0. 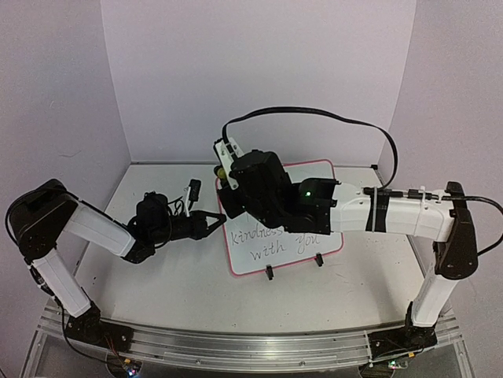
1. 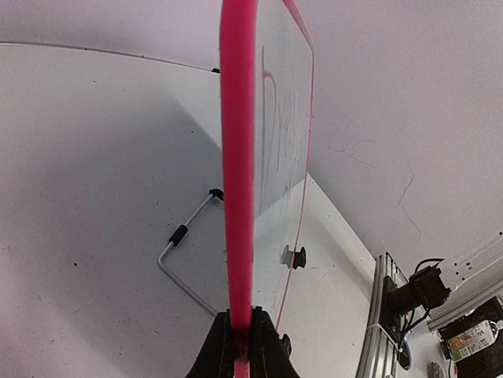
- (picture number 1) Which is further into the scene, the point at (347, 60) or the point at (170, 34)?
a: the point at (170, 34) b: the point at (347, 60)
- b: the point at (347, 60)
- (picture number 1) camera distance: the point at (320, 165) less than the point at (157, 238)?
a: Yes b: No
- b: No
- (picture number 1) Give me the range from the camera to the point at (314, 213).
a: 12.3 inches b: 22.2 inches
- b: 22.2 inches
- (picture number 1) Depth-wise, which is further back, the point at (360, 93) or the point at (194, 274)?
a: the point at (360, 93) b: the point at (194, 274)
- a: the point at (360, 93)
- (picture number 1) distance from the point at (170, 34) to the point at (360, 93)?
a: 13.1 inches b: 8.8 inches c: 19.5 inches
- c: 19.5 inches
